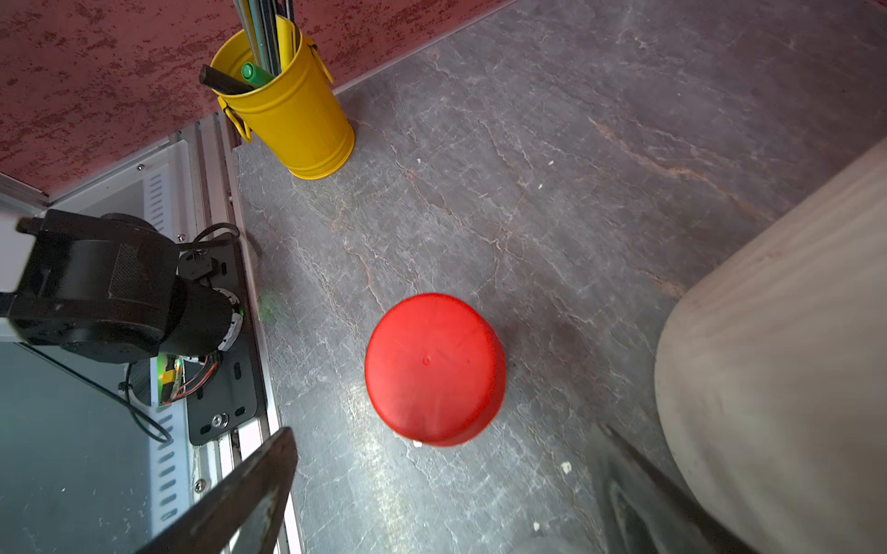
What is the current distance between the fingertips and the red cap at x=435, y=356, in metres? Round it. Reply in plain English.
The red cap at x=435, y=356 is located 0.05 m from the end effector's fingertips.

